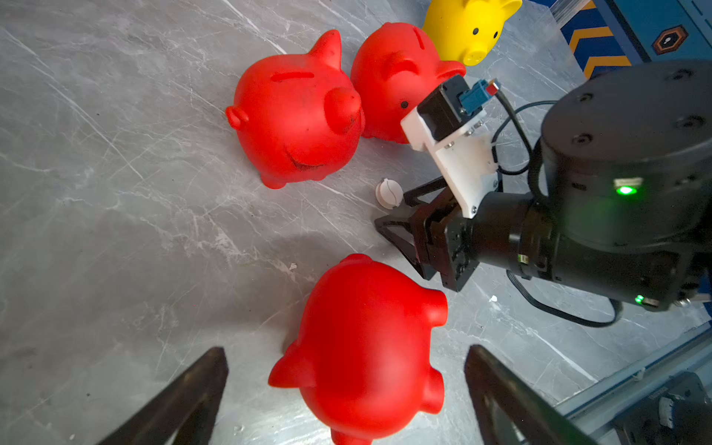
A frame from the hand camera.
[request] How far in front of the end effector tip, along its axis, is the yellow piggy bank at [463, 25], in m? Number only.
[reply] 0.353
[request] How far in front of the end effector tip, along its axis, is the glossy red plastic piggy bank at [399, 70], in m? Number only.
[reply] 0.207
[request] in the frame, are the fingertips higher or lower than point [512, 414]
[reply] higher
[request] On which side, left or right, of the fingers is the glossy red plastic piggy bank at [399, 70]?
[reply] right
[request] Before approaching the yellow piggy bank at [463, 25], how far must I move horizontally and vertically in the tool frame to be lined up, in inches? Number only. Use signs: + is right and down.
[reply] (6.2, -6.1)
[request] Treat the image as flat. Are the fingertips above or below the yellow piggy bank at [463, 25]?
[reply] below
